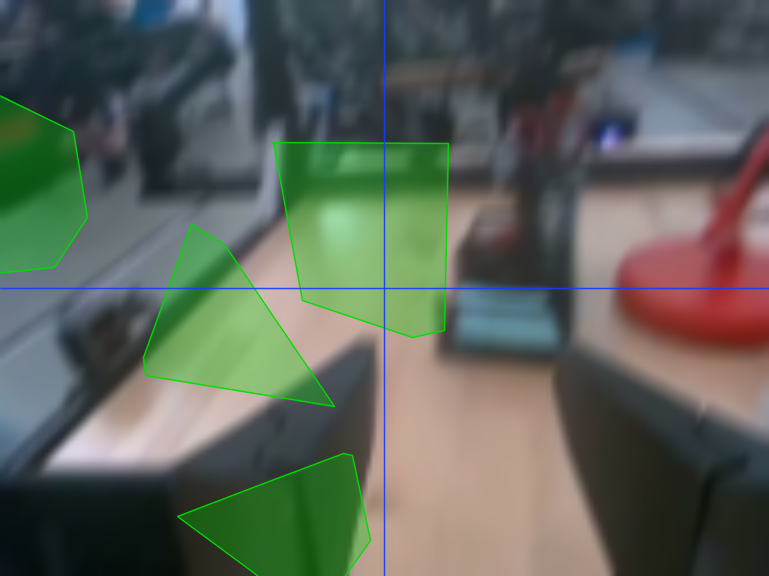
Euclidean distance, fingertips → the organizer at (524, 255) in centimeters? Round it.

37 centimetres

